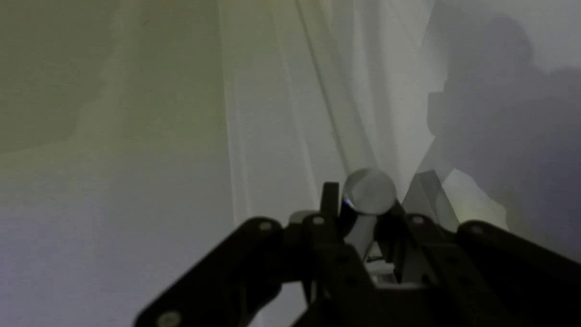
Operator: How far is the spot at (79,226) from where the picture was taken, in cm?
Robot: Approx. 43.9 centimetres
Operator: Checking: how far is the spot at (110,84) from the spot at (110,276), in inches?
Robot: Approx. 12.7 inches
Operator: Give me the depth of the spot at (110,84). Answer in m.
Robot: Approx. 0.574 metres
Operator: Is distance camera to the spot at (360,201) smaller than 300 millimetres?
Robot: Yes
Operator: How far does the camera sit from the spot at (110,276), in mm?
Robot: Approx. 404 millimetres
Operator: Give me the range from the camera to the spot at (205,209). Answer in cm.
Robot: Approx. 43.9 centimetres
